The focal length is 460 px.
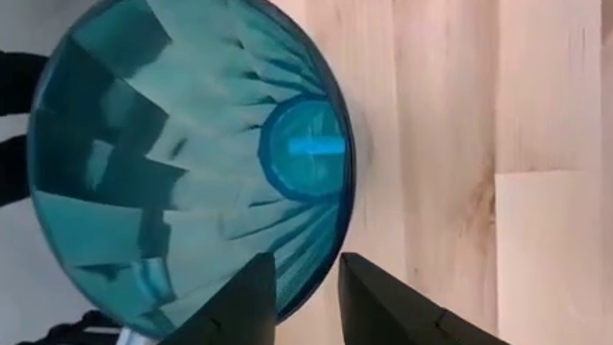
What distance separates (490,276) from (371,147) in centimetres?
8.9

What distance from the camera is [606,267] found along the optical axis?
22.3cm

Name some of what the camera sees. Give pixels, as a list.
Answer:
- teal cup [192, 149]

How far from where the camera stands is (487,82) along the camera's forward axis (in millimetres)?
230

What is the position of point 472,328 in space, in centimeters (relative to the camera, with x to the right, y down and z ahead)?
(2.5, 2.4, 7.1)

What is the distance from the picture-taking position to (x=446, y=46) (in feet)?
0.764

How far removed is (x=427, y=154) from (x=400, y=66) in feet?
0.155

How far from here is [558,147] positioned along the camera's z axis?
0.224 m

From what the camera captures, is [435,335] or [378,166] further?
[378,166]

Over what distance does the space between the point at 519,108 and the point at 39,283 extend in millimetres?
1404

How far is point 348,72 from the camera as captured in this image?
24.5 centimetres

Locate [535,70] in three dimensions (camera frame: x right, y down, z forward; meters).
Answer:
(0.107, -0.048, 0.224)

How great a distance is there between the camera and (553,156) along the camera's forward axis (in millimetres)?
225

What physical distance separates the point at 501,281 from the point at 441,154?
7.0cm

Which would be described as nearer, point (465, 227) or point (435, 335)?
point (435, 335)

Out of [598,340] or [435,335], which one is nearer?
[435,335]

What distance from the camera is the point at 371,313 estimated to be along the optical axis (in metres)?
0.084

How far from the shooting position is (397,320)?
0.238ft
